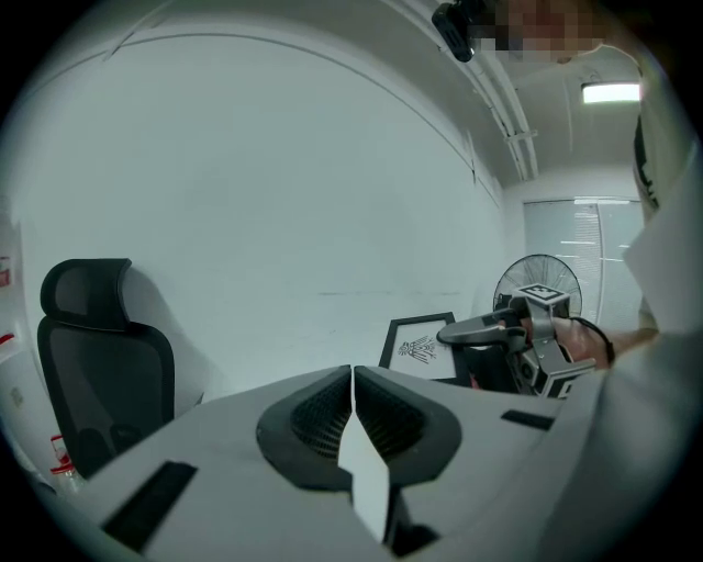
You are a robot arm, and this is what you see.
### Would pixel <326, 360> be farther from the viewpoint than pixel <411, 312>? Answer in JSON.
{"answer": false}

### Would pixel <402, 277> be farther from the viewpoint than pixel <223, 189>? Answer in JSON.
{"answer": true}

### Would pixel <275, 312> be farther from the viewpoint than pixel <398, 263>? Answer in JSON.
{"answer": false}

